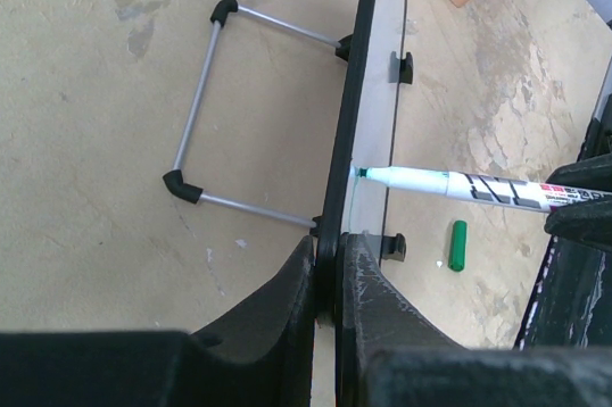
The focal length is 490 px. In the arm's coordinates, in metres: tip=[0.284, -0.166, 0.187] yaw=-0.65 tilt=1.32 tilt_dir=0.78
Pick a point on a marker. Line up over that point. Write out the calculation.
Marker: pixel (478, 188)
Where the gripper would land: (201, 319)
Gap right in the picture ≈ 0.048 m
Gap up in the picture ≈ 0.025 m
Picture right, in the arm's axes = (cos(yaw), sin(yaw)) = (cos(-0.65), sin(-0.65)) = (0.796, -0.605)
Picture up, in the arm's axes = (-sin(yaw), cos(yaw)) = (0.605, 0.796)
Move = gap right * picture right + gap up * picture up = 0.048 * (0.796, -0.605) + 0.025 * (0.605, 0.796) = (0.053, -0.009) m
Target = tip + move = (0.284, -0.166) + (0.053, -0.009) = (0.337, -0.175) m
Length of the move = sqrt(0.053^2 + (-0.009)^2) = 0.054 m
Lined up before moving (within 0.02 m)? 0.054 >= 0.02, so no
